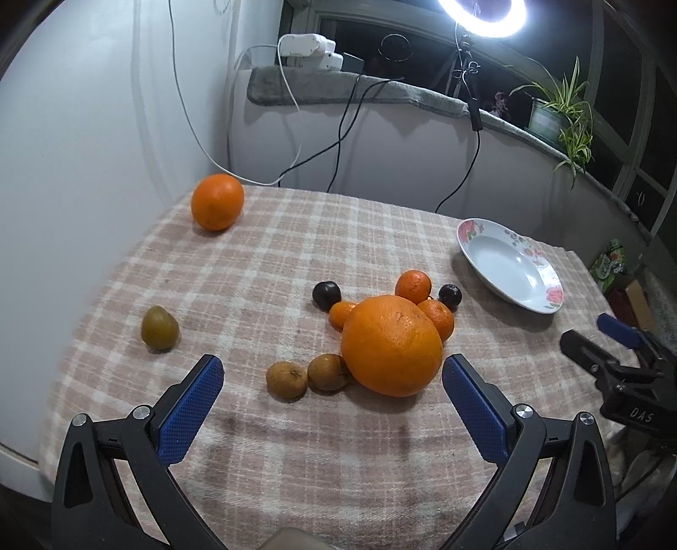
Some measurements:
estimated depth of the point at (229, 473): 0.118 meters
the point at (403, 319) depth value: 0.147 meters
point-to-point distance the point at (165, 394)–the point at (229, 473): 0.090 meters
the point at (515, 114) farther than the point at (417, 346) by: 0.679 meters
